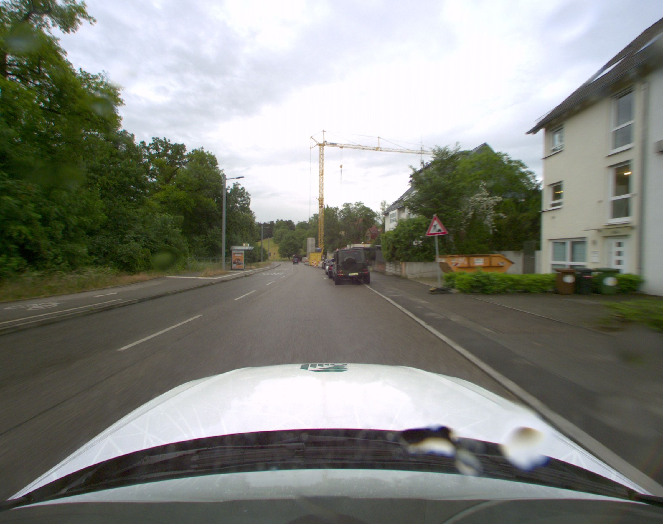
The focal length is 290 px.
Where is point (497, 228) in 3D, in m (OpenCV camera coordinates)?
(10.76, -2.15, 19.04)

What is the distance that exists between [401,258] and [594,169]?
34.5ft

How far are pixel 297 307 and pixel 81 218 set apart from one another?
42.7 ft

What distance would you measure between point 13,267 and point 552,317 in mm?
16437

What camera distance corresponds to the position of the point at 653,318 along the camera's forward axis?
5343mm

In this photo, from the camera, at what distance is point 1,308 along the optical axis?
25.3 ft

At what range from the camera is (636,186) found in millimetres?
11065

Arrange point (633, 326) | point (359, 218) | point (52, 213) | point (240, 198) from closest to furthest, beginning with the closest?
point (633, 326) < point (52, 213) < point (240, 198) < point (359, 218)

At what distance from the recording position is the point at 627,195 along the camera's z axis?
11500mm

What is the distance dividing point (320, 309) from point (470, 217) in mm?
14898

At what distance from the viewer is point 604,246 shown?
12385 millimetres

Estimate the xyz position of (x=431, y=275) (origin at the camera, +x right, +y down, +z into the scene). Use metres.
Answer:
(6.42, 0.84, 18.85)

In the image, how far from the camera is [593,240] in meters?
12.8

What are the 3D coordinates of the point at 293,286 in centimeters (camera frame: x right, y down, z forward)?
(-207, 129, 1537)

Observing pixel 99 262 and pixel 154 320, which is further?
pixel 99 262

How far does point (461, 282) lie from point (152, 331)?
10016 millimetres

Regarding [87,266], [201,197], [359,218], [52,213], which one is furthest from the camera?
[359,218]

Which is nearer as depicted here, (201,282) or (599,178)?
(599,178)

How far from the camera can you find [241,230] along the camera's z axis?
58.6 meters

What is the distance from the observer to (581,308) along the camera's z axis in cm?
788

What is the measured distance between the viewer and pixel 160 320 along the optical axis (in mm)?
7231

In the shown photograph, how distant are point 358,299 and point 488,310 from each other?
4129mm

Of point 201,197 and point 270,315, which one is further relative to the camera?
point 201,197
